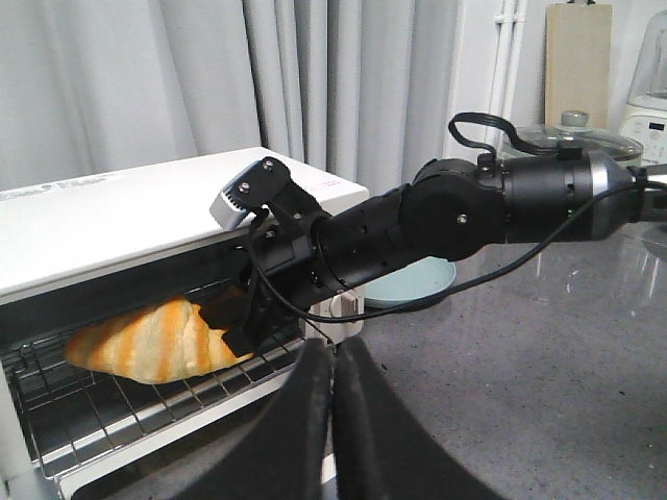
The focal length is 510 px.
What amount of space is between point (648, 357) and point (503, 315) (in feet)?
0.529

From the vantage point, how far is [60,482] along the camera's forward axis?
1.236ft

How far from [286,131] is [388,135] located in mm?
220

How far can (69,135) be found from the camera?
1.891 ft

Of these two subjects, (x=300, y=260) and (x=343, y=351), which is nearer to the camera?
(x=343, y=351)

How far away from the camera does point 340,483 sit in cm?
7.3

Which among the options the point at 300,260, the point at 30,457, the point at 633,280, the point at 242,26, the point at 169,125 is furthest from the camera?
the point at 633,280

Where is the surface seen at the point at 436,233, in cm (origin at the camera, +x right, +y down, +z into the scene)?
(6.2, 0.3, 31.4)

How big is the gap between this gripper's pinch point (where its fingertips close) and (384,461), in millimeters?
50

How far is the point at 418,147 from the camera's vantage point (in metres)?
0.984

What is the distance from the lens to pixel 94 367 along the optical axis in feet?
1.373

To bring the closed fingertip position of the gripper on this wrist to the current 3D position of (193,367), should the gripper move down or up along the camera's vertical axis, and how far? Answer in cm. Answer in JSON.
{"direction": "down", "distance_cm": 7.7}

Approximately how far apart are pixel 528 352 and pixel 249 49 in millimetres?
523

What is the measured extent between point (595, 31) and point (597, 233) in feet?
3.636

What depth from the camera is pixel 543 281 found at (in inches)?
29.13

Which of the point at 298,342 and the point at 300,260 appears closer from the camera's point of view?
the point at 300,260

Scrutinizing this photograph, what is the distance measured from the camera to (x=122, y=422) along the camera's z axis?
429mm

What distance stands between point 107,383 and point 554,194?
0.405 m

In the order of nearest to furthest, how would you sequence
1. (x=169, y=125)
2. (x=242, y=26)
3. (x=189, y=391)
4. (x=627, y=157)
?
(x=189, y=391)
(x=169, y=125)
(x=242, y=26)
(x=627, y=157)

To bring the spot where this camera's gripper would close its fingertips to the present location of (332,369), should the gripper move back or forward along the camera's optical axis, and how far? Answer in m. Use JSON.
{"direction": "back", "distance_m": 0.022}

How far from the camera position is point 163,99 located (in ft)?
1.966

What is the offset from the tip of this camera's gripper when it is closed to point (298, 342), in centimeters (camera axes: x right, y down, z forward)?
(-3.7, 8.4, 41.7)

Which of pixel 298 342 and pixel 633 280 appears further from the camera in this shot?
pixel 633 280

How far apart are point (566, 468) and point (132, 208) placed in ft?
1.424

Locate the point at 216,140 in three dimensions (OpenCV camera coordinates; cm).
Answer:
(-16.0, -12.1, 69.9)

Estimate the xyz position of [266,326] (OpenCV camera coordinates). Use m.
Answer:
(-0.055, 0.078, 0.415)

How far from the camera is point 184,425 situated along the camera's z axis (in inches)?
17.03
